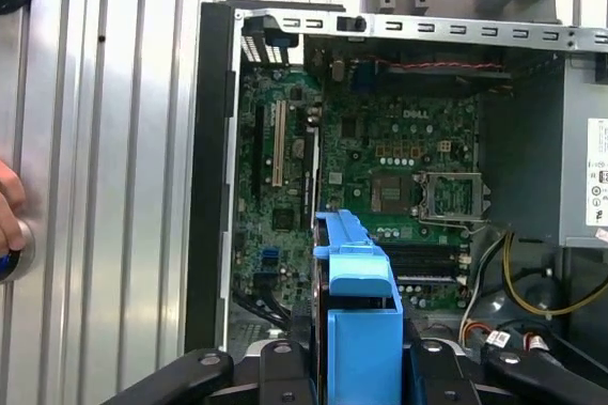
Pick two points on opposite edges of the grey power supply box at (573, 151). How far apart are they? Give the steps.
True size ≈ 13.6 cm
Edge pixels: (572, 246), (574, 58)
Apparent size = √((574 - 572)² + (246 - 58)²) = 188 px
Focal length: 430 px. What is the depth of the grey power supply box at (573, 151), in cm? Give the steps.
Distance = focal length × true size / apparent size = 430 × 13.6 / 188 = 31.1 cm
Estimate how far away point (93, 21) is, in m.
0.449
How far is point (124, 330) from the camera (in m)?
0.445
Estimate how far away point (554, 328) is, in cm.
43.3
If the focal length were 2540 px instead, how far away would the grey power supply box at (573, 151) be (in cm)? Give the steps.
Distance = focal length × true size / apparent size = 2540 × 13.6 / 188 = 183.7 cm
